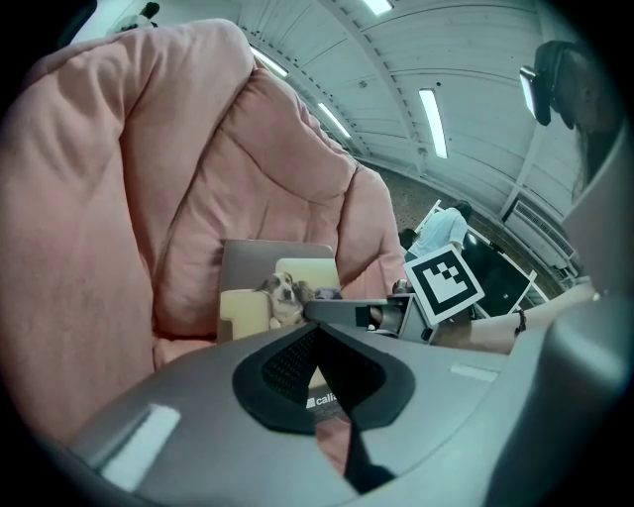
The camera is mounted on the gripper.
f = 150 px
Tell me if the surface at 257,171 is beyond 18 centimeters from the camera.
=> yes
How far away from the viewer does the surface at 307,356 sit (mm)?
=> 93 millimeters
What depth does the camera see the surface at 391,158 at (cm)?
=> 365.5 centimeters
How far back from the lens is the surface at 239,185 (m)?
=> 0.205 meters
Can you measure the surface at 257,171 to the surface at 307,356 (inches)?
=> 10.6 inches
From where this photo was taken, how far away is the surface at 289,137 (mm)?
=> 233 millimeters
